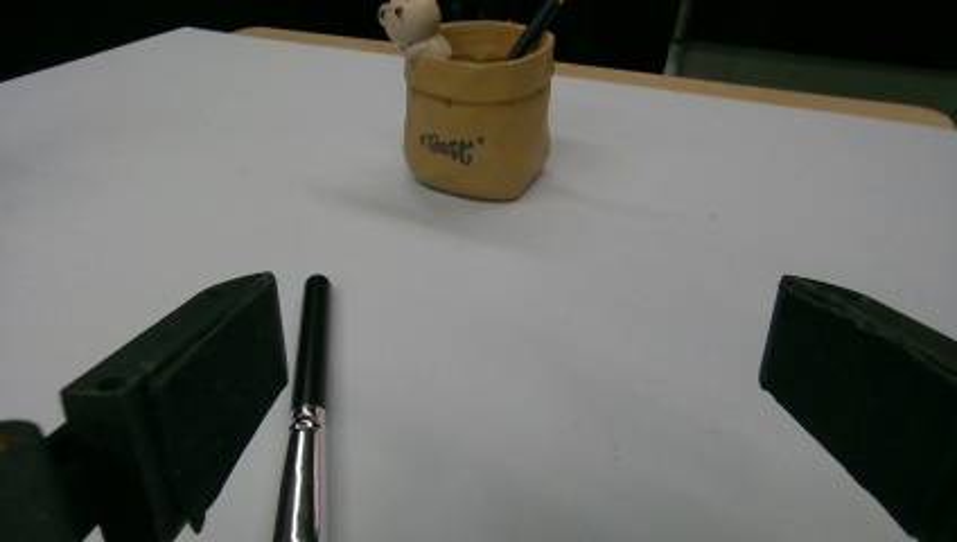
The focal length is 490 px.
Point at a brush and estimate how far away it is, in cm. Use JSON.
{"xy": [308, 382], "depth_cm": 17.6}
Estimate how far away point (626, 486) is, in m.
0.154
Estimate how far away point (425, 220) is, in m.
0.270
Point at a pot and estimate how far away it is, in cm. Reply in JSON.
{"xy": [479, 111], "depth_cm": 24.3}
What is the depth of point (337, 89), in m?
0.427
